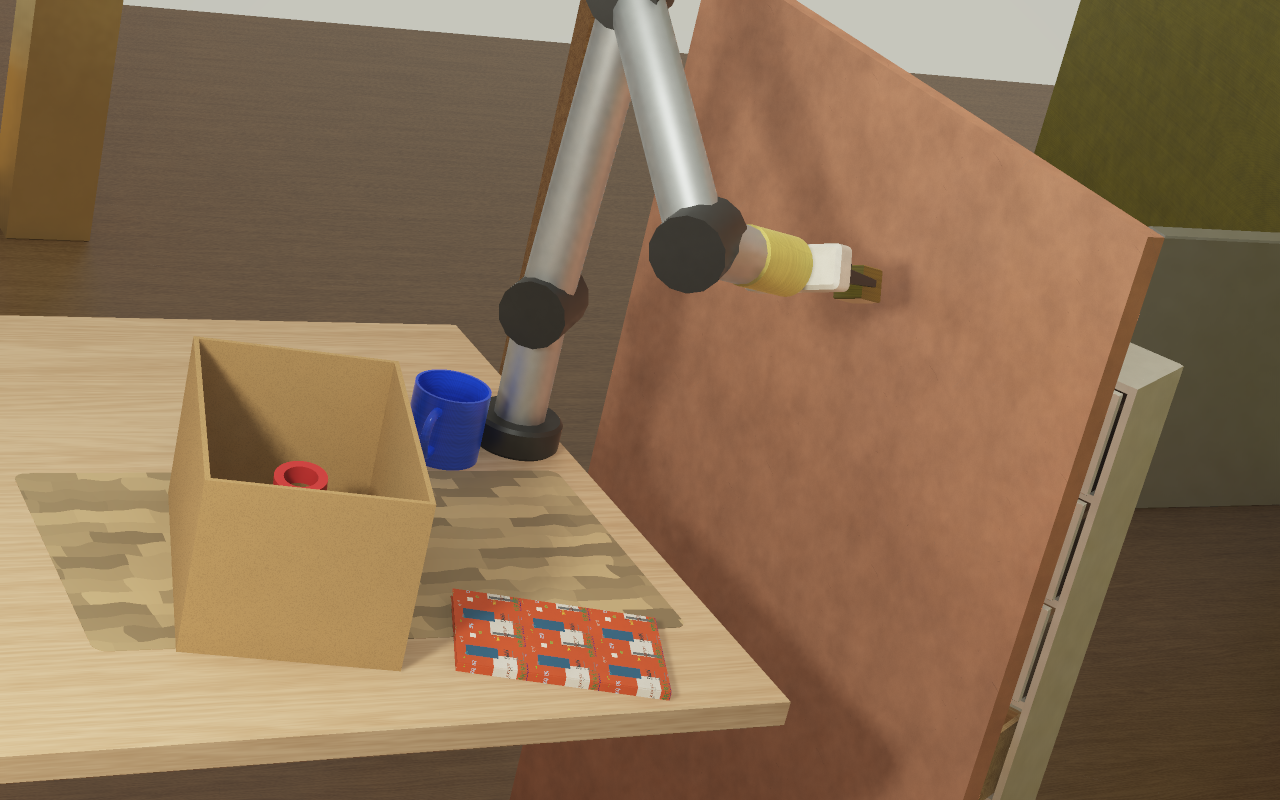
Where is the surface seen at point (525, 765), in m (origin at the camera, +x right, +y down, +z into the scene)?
(-0.157, 0.502, 3.260)

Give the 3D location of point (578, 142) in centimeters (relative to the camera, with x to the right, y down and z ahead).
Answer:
(-6.4, -26.7, 245.6)

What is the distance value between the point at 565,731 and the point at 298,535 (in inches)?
11.90

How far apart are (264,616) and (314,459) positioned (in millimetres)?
302

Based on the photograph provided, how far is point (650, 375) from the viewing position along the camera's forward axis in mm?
2958

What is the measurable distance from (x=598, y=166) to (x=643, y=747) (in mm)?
846

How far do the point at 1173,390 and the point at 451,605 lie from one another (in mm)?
1416

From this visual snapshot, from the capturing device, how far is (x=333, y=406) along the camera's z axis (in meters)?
2.325

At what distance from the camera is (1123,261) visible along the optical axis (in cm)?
218.4

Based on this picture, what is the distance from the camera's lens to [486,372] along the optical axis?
2.782 m

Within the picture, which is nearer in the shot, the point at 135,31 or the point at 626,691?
the point at 626,691

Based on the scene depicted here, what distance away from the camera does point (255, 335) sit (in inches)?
107.48

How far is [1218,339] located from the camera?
4.883m

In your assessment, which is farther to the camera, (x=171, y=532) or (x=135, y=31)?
(x=135, y=31)

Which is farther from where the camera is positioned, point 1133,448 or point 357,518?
point 1133,448

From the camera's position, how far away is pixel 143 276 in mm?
4954

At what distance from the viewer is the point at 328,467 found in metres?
2.352
